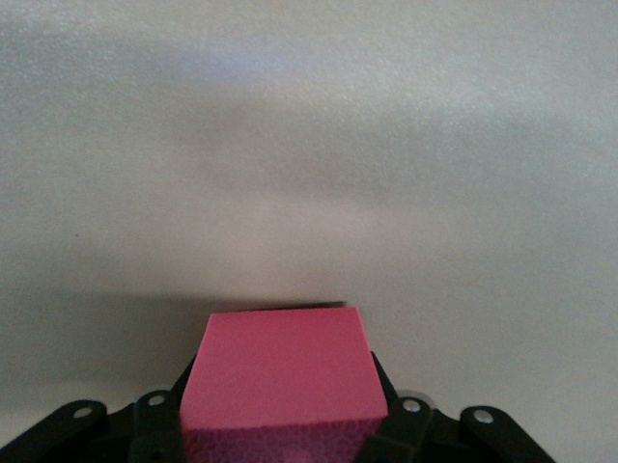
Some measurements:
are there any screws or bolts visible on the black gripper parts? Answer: yes, there are some
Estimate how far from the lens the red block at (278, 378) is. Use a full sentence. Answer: The camera's distance to the red block at (278, 378) comes out to 115 mm.
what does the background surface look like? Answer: it's a plain, greyish surface with a soft sheen and some blurry shadows.
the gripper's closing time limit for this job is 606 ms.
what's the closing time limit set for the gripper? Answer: the closing time limit is 606 ms.
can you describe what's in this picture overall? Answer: a pinkish-red block sits at the bottom of the view, between the black arms of a gripper. behind it is a plain grey surface with soft shadows and faint reflections. nothing else is lying around.
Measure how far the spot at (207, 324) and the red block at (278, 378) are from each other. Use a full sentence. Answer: In the real scene, the spot at (207, 324) and the red block at (278, 378) are separated by 49 mm, point to point.
